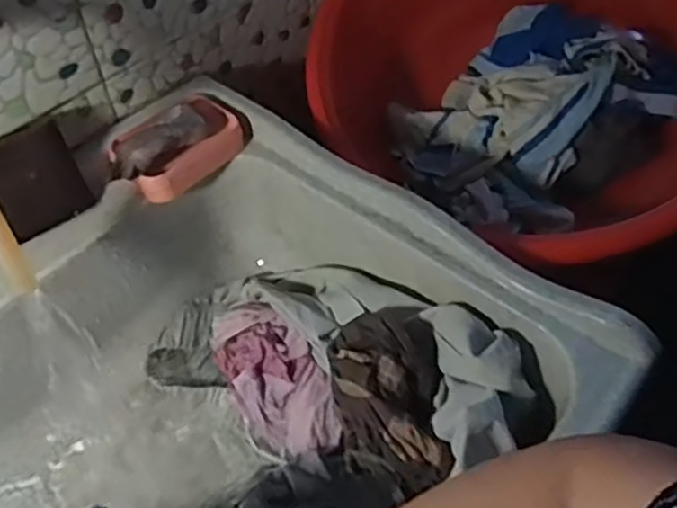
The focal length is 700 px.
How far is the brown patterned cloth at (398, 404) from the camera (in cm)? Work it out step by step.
Endpoints: (376, 312), (406, 500)
Actual size ≈ 17.1 cm
Size in pixels = √((406 - 376)² + (500 - 312)²) = 190 px
Distance = focal length × actual size / size in pixels = 700 × 17.1 / 190 = 63.0 cm
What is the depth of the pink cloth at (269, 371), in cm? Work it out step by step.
Endpoints: (243, 304), (313, 453)
Actual size ≈ 16.8 cm
Size in pixels = √((313 - 243)² + (453 - 304)²) = 165 px
Distance = focal length × actual size / size in pixels = 700 × 16.8 / 165 = 71.3 cm
